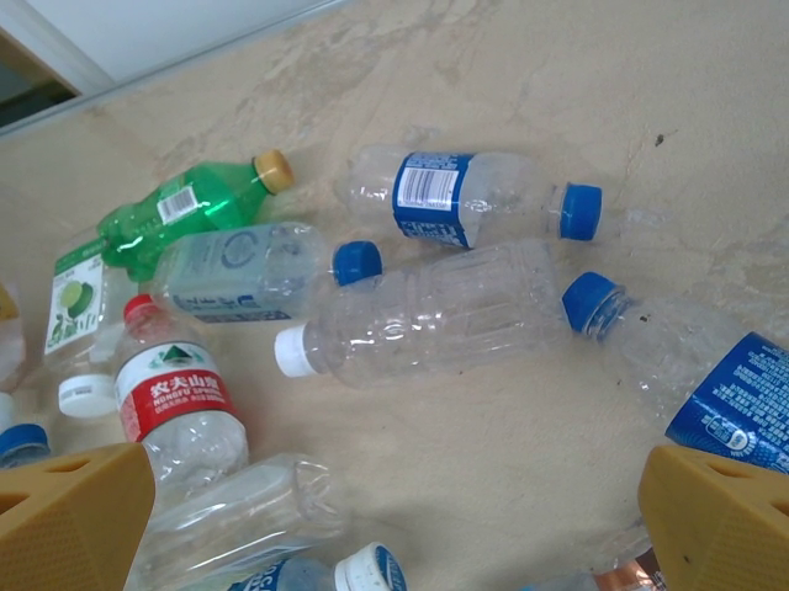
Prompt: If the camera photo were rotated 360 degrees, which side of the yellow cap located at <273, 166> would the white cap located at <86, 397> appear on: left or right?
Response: left

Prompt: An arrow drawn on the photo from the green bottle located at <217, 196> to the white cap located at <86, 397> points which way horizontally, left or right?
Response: left

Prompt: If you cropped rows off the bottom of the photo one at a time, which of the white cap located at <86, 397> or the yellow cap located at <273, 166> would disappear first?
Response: the white cap

